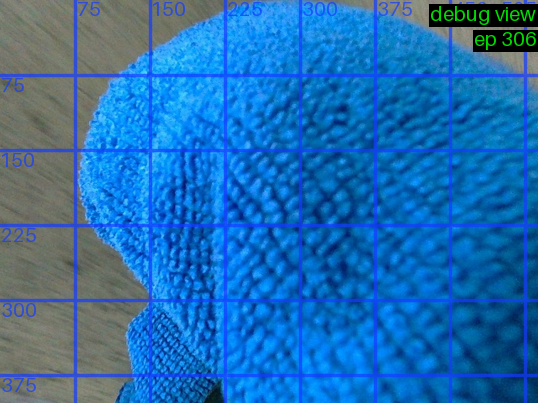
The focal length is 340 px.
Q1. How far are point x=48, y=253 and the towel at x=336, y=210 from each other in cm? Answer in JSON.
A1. {"result_cm": 12.6}

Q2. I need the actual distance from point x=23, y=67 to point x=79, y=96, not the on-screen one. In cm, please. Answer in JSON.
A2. {"result_cm": 2.6}

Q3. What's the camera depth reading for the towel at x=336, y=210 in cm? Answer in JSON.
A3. {"result_cm": 5.9}

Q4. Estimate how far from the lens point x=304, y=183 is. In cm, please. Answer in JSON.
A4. {"result_cm": 5.9}

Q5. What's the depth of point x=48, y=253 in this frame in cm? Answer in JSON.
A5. {"result_cm": 13.3}

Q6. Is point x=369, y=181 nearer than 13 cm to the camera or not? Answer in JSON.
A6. {"result": true}

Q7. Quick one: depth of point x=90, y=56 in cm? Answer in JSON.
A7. {"result_cm": 15.0}

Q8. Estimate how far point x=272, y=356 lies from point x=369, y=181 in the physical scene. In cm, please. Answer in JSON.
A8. {"result_cm": 4.2}

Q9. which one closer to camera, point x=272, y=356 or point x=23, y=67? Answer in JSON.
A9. {"result": "point x=272, y=356"}

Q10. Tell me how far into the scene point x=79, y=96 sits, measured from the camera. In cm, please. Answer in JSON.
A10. {"result_cm": 14.6}

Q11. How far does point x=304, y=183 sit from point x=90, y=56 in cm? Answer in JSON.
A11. {"result_cm": 14.2}

